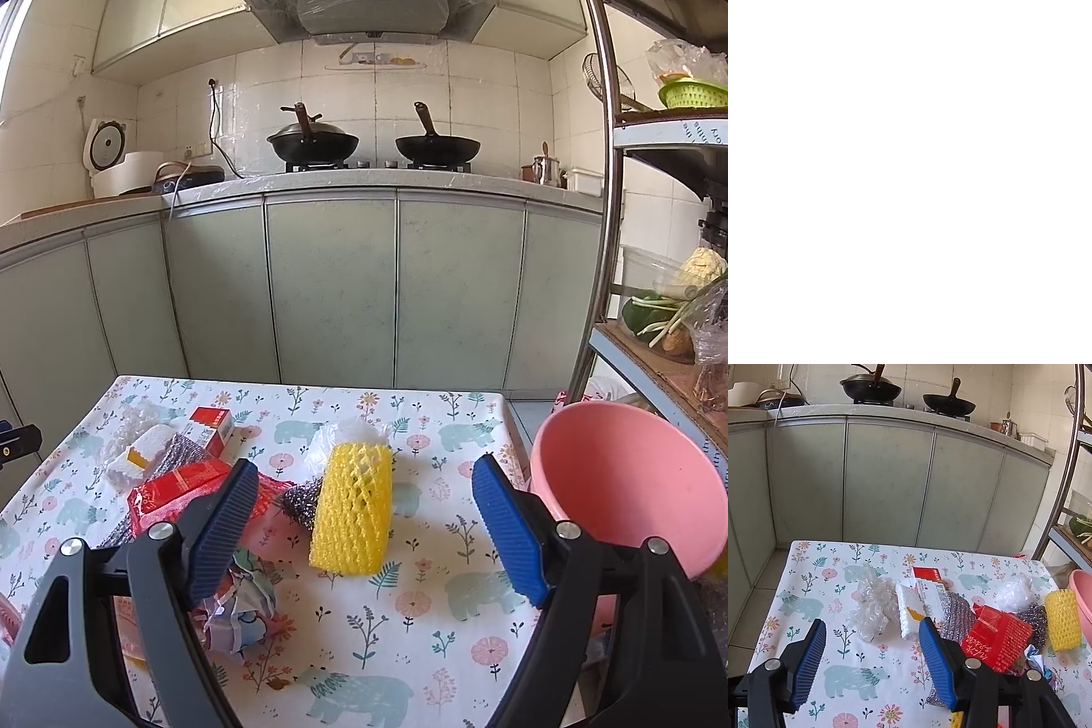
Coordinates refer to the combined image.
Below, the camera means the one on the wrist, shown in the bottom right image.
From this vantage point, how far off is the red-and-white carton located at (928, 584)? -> Looks like 28.9 cm.
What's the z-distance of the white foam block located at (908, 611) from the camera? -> I'd say 22.2 cm.
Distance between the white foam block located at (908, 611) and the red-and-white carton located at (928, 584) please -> Straight line: 7.4 cm.
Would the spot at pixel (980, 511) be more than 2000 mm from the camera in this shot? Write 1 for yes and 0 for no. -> 0
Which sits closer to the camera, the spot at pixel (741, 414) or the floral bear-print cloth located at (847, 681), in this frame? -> It looks like the floral bear-print cloth located at (847, 681) is nearer.
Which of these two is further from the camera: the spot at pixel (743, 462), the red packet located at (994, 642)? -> The spot at pixel (743, 462) is more distant.
